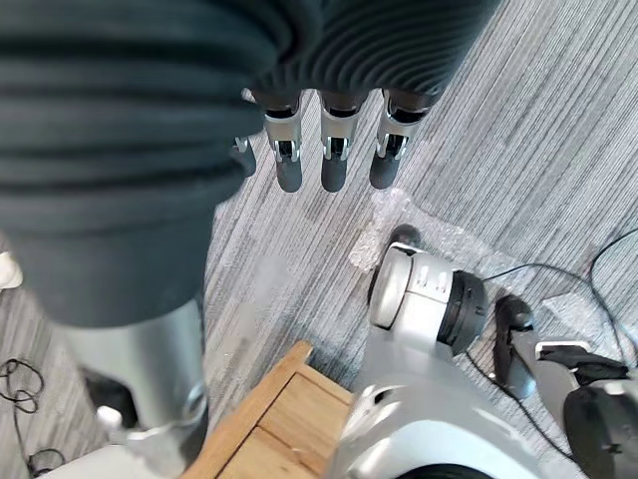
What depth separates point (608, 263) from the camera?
0.591 m

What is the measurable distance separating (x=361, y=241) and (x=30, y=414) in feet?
4.137

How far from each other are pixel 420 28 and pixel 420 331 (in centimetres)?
31.2

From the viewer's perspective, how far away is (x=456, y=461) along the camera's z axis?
0.161 meters

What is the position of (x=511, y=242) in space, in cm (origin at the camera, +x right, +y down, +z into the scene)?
(41.3, -1.7, 61.8)

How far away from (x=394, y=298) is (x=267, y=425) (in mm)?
314

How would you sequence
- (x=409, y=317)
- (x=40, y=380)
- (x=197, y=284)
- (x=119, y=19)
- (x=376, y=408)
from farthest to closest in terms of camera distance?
(x=40, y=380) → (x=409, y=317) → (x=376, y=408) → (x=197, y=284) → (x=119, y=19)

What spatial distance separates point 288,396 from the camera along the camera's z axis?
1.858 ft

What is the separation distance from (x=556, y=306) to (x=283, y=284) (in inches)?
23.12

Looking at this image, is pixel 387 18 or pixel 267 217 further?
pixel 267 217

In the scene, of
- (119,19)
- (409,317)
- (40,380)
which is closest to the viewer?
(119,19)

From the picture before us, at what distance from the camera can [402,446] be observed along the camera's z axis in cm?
16.9

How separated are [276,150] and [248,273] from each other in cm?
61.2

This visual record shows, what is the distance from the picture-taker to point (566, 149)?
0.578 meters

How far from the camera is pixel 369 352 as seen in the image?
1.043 feet

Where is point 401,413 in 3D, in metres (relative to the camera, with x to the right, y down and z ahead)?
(0.057, 0.103, 0.191)

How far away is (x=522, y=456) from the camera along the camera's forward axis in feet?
0.576

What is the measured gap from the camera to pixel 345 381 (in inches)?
28.57

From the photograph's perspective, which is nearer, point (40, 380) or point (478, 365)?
point (478, 365)

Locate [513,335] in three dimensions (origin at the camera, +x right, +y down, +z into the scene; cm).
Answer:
(39.1, 16.3, 58.0)

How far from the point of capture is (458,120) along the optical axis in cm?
60.8

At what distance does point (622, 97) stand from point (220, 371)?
1.061 metres

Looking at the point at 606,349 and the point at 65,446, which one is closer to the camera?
the point at 606,349
